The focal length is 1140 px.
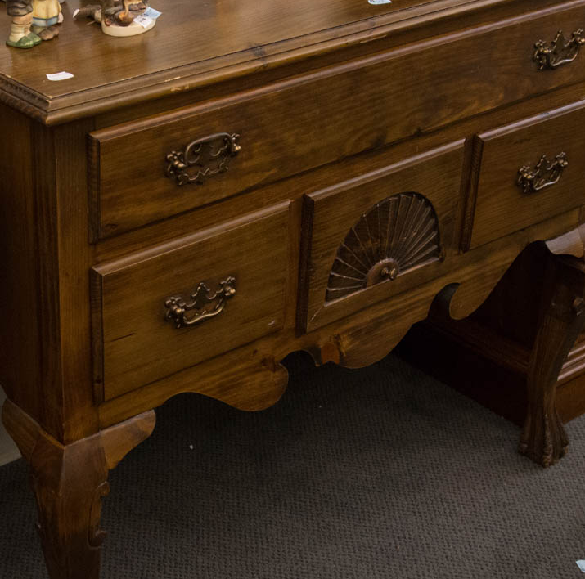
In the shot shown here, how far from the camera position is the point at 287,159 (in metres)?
1.42

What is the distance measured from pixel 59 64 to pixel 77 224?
0.59 feet

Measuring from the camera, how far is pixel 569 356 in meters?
2.28

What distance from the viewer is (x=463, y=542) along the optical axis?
2013 millimetres

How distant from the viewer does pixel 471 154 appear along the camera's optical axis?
66.5 inches

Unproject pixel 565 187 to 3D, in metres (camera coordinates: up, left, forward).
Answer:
(0.16, -0.44, 1.88)

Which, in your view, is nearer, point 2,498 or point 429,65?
point 429,65

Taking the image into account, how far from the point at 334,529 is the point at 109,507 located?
1.32 feet

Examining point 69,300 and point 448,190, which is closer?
point 69,300

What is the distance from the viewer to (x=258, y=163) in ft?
4.54

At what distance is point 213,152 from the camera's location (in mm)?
1327

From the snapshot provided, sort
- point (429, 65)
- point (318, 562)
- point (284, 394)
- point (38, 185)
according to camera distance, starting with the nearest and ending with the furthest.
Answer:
point (38, 185) → point (429, 65) → point (318, 562) → point (284, 394)

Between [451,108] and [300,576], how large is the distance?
0.82 meters

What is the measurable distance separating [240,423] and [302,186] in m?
0.90

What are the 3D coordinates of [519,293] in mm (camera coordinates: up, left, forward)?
(-7, -437, 2222)

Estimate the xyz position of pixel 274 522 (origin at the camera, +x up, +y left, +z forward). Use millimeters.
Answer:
(-413, 32, 2014)

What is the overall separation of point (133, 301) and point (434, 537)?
0.92m

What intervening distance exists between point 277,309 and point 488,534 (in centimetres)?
76

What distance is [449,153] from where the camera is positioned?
1642 millimetres

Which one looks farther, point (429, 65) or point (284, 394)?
point (284, 394)

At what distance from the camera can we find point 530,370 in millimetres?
2168

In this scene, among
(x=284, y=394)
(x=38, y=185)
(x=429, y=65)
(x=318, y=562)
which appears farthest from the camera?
(x=284, y=394)

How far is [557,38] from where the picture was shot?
1704 millimetres
